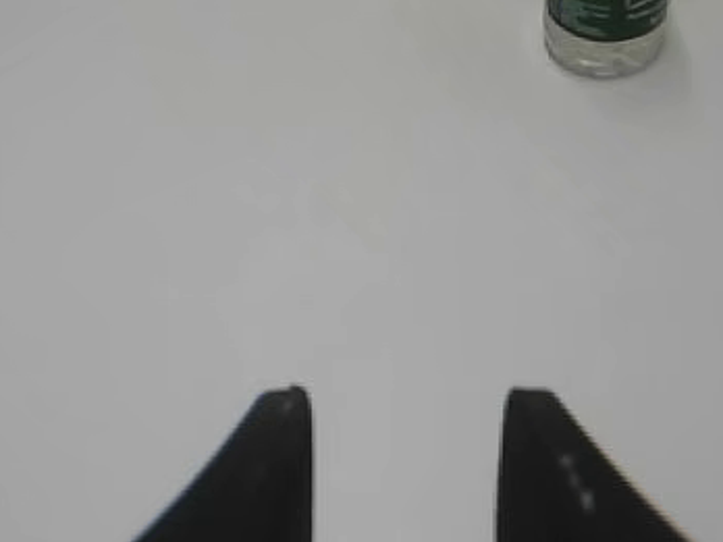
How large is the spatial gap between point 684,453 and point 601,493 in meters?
0.301

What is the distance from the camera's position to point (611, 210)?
444 mm

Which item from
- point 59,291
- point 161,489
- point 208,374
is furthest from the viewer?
point 59,291

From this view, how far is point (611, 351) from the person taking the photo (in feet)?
1.320

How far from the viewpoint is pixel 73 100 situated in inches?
20.07

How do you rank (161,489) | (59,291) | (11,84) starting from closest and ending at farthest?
(161,489) → (59,291) → (11,84)

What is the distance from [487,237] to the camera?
44.0 centimetres

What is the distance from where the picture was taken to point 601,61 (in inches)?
19.03

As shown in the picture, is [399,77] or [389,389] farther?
[399,77]

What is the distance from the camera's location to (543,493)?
0.094 meters

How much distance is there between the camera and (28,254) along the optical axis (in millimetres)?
452

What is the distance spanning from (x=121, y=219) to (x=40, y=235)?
36mm

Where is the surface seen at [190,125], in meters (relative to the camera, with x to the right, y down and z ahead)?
(-0.083, -0.071, 0.493)

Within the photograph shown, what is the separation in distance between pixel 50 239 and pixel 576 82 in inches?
10.15

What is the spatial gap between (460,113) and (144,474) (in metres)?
0.221

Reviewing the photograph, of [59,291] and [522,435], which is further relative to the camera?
[59,291]

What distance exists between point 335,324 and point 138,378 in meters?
0.080

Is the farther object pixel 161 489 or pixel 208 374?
pixel 208 374

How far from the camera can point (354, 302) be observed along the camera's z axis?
0.425m

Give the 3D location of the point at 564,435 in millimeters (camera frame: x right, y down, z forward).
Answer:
(21, 17, 106)

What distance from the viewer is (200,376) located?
408 mm

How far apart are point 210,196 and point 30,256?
0.082 meters

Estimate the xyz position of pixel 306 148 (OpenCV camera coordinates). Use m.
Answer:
(-0.026, -0.058, 0.480)
